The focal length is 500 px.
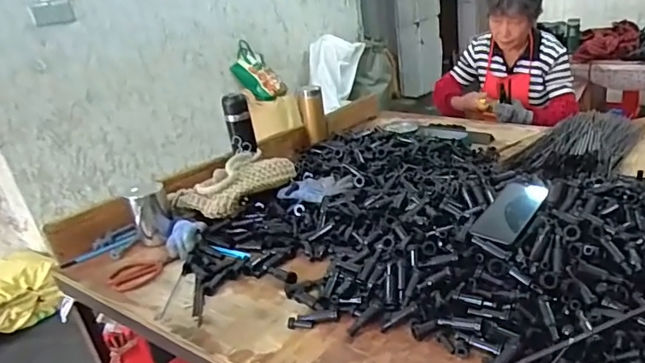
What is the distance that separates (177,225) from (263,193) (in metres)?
0.187

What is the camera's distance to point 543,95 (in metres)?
1.608

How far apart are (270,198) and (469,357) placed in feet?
1.977

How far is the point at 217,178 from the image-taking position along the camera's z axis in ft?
3.890

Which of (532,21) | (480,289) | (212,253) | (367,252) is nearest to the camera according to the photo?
(480,289)

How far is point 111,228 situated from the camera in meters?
1.138

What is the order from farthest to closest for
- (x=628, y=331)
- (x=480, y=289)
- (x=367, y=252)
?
(x=367, y=252), (x=480, y=289), (x=628, y=331)

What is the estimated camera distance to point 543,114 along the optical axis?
1513 mm

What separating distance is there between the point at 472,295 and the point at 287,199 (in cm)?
50.7

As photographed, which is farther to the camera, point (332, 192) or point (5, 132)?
point (5, 132)

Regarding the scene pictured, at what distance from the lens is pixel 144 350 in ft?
3.711

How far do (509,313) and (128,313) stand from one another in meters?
0.617

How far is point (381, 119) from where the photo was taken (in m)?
1.675

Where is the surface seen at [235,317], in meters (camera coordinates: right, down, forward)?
(-0.136, 0.221, 0.820)

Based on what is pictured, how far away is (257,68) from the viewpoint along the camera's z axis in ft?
9.392

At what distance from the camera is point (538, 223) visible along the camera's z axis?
2.399 ft

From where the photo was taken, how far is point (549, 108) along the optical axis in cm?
157.4

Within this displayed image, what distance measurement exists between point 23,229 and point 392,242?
2212 millimetres

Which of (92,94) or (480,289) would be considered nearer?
(480,289)

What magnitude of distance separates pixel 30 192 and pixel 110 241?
4.789 feet

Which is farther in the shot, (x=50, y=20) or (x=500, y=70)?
(x=50, y=20)

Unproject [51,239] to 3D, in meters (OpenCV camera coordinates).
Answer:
(-0.516, 0.115, 1.043)

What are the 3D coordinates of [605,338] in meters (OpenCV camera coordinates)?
(0.346, 0.191, 0.558)
